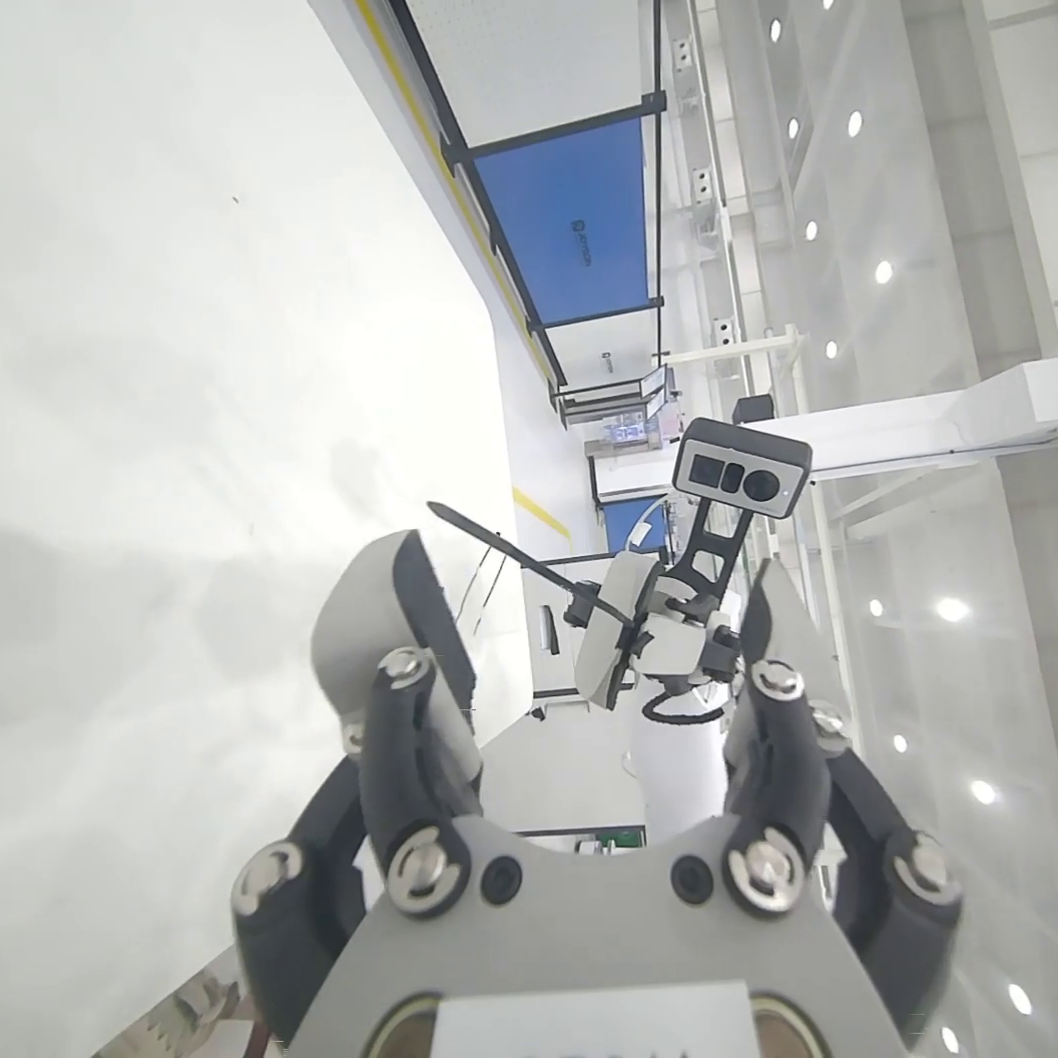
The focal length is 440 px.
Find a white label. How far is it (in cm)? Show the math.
Position in the image: (672, 1019)
Edges: (437, 1019), (751, 1019)
Apparent size = 751 − 437 = 314 px
Actual size ≈ 3.3 cm
Distance = focal length × actual size ÷ apparent size = 440 × 3.3 ÷ 314 = 4.6 cm
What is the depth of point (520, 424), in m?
2.570
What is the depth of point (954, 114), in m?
2.766
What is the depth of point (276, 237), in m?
0.255
